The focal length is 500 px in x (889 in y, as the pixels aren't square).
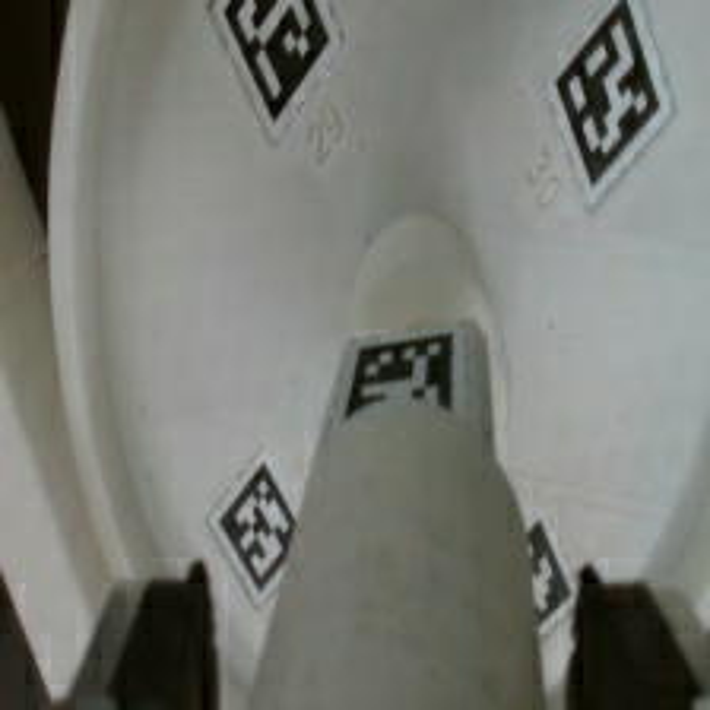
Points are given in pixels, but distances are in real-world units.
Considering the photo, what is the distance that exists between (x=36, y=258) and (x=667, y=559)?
0.201m

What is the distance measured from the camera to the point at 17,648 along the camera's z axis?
18.2 centimetres

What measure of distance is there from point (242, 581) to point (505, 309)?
100mm

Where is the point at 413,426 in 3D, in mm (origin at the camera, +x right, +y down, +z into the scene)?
(9, 7, 79)

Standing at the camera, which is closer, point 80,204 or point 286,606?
point 286,606

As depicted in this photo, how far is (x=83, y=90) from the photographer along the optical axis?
0.421ft

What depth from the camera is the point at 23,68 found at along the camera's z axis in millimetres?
141

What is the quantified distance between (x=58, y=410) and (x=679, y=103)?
0.180m

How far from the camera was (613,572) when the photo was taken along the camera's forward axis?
0.163 m

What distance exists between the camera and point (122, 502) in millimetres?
157

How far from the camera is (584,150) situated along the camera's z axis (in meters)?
0.137

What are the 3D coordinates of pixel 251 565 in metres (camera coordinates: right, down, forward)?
(-0.036, 0.041, 0.168)

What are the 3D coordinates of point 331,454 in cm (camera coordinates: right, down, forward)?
(-0.5, 1.0, 8.4)

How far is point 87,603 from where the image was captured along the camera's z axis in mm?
152

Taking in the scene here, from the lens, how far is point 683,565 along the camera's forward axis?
158 mm

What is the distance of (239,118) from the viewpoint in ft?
0.454

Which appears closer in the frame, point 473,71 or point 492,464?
point 492,464

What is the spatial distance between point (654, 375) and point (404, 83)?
8.9 centimetres

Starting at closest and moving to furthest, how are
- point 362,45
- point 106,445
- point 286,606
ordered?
point 286,606 → point 362,45 → point 106,445

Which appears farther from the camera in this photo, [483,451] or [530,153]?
[530,153]

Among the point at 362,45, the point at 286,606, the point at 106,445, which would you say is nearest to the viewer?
the point at 286,606

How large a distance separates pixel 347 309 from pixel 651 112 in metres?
0.087

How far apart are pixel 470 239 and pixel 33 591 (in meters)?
0.140
